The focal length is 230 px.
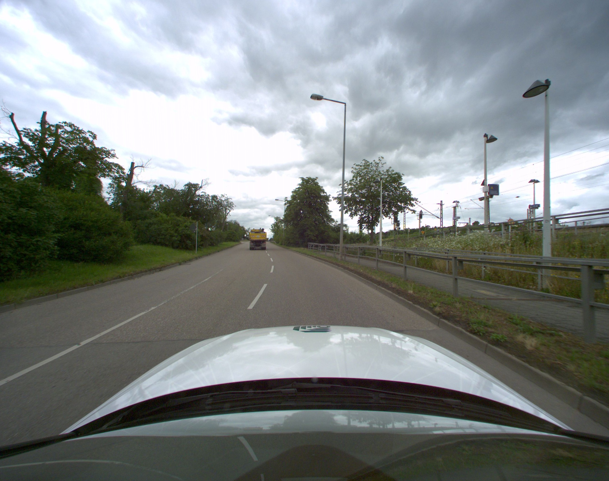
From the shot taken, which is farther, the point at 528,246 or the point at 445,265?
the point at 445,265

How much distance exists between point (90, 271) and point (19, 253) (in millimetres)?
2251

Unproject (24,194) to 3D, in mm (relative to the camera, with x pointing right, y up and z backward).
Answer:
(-9067, 1409, -7264)

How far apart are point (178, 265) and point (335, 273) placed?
10765 mm

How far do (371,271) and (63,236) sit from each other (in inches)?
442

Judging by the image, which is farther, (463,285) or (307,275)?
(307,275)

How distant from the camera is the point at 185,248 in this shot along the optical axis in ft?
79.6

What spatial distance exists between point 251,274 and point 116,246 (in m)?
6.85

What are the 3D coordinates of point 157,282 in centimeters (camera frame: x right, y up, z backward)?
(-602, -170, -905)

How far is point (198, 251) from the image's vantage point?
23.7 m

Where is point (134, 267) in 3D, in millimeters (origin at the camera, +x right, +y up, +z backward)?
(-8563, -1369, -11223)

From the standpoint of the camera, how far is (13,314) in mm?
5201

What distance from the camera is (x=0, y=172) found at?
25.5 ft

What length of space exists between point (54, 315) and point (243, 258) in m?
15.1

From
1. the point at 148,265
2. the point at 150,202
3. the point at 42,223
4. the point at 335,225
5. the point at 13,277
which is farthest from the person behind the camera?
the point at 150,202

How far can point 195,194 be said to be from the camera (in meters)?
36.3

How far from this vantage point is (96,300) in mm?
6401

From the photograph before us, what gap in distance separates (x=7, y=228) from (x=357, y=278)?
436 inches

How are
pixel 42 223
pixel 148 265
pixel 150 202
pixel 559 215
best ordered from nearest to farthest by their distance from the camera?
1. pixel 42 223
2. pixel 559 215
3. pixel 148 265
4. pixel 150 202

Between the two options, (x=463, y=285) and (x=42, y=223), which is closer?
(x=463, y=285)

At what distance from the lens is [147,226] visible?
20.6m

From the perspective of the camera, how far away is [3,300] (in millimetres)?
5496

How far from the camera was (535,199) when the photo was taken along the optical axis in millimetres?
26833
